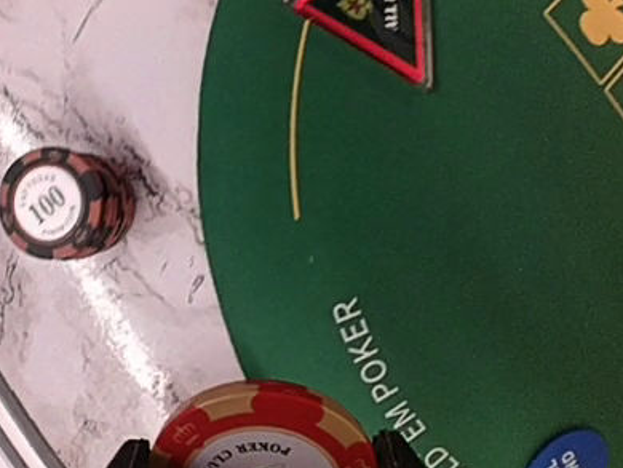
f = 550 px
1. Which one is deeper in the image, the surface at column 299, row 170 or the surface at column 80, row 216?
That's the surface at column 299, row 170.
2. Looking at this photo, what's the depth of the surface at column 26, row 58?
I'd estimate 0.204 m.
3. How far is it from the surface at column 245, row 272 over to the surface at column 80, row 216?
approx 0.069 m
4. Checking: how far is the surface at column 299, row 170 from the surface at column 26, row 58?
About 0.127 m apart.
